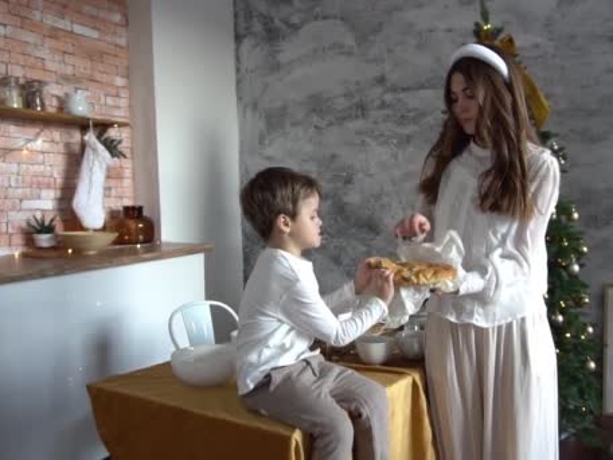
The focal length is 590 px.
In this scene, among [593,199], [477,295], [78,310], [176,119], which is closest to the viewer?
[477,295]

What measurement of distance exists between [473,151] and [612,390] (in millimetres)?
2099

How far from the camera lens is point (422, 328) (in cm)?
199

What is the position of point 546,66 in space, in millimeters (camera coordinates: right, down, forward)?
(1306, -889, 3170)

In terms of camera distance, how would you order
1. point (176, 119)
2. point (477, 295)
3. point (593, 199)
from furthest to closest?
point (176, 119) → point (593, 199) → point (477, 295)

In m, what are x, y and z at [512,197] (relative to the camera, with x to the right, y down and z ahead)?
(0.53, -0.08, 1.50)

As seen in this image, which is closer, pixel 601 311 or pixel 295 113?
pixel 601 311

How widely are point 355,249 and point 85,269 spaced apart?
71.9 inches

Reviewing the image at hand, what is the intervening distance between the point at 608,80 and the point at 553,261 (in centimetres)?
110

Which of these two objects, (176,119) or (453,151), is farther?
(176,119)

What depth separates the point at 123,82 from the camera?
3590 mm

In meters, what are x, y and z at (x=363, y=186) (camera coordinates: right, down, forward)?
(0.37, -0.28, 3.82)

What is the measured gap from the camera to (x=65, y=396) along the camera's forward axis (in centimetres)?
256

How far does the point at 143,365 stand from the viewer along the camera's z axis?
295cm

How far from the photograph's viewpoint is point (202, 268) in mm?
3365

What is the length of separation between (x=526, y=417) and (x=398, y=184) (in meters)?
2.33

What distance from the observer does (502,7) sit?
129 inches

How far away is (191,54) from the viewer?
150 inches

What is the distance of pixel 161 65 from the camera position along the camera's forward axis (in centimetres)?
357

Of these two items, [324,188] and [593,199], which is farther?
[324,188]

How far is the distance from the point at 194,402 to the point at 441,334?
0.69m

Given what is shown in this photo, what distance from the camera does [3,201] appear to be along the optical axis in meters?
2.96

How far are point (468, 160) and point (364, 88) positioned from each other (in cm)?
223
